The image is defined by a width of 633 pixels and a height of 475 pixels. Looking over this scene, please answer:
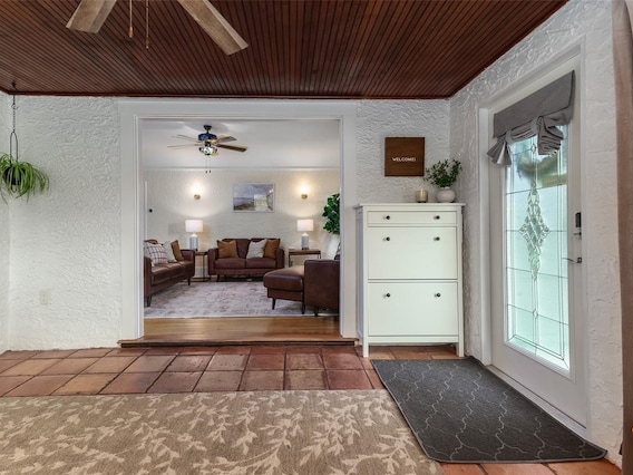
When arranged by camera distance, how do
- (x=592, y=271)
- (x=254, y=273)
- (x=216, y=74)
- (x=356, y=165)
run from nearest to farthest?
(x=592, y=271)
(x=216, y=74)
(x=356, y=165)
(x=254, y=273)

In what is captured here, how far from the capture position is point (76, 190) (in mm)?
2974

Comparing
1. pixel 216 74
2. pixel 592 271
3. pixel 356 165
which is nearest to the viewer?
pixel 592 271

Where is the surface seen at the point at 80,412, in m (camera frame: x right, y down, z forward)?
(-1.30, 0.96, 1.90)

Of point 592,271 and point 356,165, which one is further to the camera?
point 356,165

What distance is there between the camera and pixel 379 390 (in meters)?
2.15

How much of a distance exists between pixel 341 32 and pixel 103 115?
7.32ft

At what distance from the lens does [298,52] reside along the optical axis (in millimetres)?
2274

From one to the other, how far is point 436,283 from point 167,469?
6.83 ft

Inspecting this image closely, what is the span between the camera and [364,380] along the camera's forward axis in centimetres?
230

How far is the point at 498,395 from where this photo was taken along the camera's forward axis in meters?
2.07

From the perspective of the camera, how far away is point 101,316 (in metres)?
2.98

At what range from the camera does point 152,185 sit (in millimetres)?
7212

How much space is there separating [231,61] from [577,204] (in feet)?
7.53

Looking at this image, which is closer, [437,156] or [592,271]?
[592,271]

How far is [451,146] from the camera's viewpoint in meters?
3.02

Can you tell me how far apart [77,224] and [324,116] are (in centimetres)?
235

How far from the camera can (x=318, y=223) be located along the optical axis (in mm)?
7402

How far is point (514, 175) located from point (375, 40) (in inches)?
49.5

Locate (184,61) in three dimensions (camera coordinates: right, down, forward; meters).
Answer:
(-0.92, -1.23, 2.40)

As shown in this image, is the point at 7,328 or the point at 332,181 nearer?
the point at 7,328

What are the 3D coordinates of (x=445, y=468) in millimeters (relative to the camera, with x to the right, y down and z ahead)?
(540, 969, 1431)

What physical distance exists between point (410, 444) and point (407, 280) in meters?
1.28
